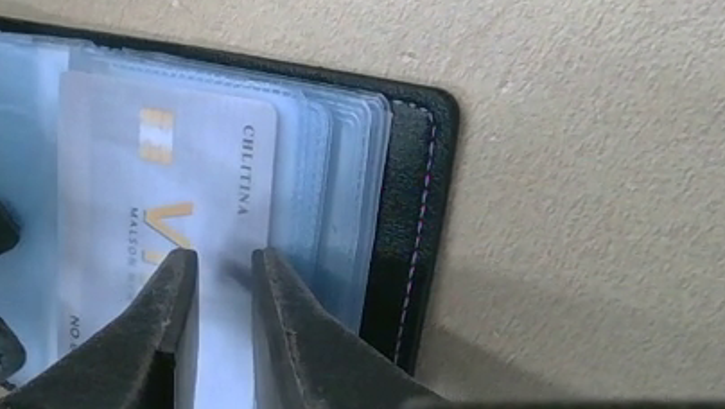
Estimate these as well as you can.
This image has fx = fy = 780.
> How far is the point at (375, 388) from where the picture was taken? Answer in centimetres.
Roughly 8 centimetres.
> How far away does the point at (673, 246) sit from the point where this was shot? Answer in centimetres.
Roughly 13 centimetres.
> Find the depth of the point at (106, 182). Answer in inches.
Roughly 6 inches.
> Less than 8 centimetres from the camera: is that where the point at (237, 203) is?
No.
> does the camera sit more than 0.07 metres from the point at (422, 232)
Yes.
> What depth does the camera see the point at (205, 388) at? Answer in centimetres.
Roughly 16 centimetres.
